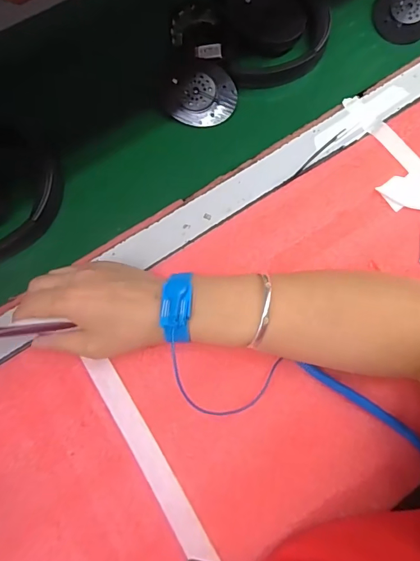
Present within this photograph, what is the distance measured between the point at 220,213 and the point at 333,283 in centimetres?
14.0

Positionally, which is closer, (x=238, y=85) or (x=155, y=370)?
(x=155, y=370)

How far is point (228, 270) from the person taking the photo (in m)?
0.39

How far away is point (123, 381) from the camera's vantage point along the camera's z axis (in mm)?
376

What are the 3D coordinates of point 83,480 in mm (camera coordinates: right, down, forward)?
(-100, 156, 368)

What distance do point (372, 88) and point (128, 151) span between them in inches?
10.83

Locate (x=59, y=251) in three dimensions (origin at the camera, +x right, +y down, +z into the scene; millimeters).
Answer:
(-150, -31, 429)

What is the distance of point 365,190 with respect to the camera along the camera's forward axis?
393 millimetres

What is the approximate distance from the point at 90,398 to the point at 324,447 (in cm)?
19.6

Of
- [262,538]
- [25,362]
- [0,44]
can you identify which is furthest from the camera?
[0,44]

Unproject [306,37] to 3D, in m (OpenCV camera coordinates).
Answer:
(0.109, -0.272, 0.430)

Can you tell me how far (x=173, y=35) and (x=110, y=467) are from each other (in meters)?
0.43

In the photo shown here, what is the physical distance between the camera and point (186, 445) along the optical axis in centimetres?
36.5

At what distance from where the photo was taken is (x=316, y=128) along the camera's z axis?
42.1cm

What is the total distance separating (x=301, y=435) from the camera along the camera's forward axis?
1.173 feet

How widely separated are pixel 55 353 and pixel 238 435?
0.563ft

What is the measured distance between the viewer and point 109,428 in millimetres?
373

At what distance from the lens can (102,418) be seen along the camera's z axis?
37.4cm

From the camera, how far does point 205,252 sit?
1.315 ft

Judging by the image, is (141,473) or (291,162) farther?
(291,162)

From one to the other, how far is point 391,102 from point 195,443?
15.17 inches

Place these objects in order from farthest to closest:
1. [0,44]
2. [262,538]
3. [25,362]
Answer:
1. [0,44]
2. [25,362]
3. [262,538]

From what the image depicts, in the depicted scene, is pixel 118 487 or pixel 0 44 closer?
pixel 118 487
